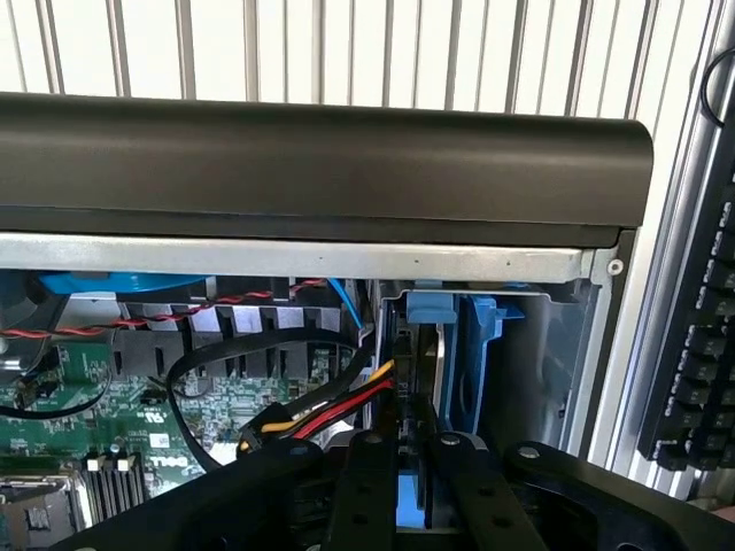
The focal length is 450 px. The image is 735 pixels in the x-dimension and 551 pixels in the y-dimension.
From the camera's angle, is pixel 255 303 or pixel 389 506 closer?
pixel 389 506

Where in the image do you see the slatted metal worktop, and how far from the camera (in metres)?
[345, 47], 0.273 metres

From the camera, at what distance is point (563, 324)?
6.78 inches

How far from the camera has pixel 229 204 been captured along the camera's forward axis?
126 mm

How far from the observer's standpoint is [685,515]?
0.249ft

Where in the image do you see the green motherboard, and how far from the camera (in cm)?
(126, 413), 31.5 cm

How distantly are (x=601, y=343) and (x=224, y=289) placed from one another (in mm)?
149

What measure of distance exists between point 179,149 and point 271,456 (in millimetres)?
84

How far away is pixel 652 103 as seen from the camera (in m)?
0.288

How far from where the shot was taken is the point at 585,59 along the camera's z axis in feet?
0.913

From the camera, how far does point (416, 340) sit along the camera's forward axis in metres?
0.161

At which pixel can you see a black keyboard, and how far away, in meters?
(702, 346), 0.300 meters

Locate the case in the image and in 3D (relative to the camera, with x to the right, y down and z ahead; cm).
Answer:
[320, 161], at (-1.3, -3.3, 12.4)

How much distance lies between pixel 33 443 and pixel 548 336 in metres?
0.353

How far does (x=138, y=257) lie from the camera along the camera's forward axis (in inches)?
5.16

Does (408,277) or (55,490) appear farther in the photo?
(55,490)

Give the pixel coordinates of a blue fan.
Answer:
[102,287]

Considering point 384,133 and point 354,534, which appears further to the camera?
point 384,133

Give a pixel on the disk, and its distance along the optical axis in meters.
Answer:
(464, 355), 0.210 meters

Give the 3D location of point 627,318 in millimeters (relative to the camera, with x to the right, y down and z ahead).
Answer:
(193, 28, 332)

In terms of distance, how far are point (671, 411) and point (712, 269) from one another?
108 mm

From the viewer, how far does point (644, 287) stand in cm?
32.6

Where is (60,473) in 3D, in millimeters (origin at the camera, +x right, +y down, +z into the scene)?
(-223, 141, 325)
